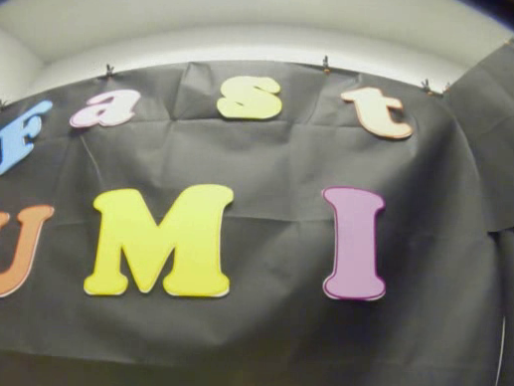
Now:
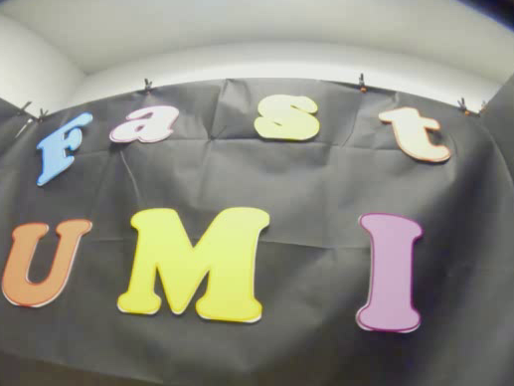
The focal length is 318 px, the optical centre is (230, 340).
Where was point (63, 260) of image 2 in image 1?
[26, 247]
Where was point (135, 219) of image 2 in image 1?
[98, 201]
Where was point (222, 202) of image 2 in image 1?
[185, 180]
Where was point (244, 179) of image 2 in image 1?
[206, 158]
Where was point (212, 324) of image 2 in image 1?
[180, 301]
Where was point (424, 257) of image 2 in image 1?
[386, 228]
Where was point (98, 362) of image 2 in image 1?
[68, 347]
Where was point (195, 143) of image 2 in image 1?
[157, 125]
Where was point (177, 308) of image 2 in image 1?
[144, 287]
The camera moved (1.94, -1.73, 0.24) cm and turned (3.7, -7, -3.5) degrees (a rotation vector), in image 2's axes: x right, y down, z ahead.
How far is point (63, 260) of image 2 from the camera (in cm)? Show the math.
In image 1: (26, 247)
Lens distortion: too large to triangulate
Estimated depth ≈ 78.0 cm
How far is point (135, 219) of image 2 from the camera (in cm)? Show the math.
In image 1: (98, 201)
Lens distortion: too large to triangulate
Estimated depth ≈ 76.3 cm
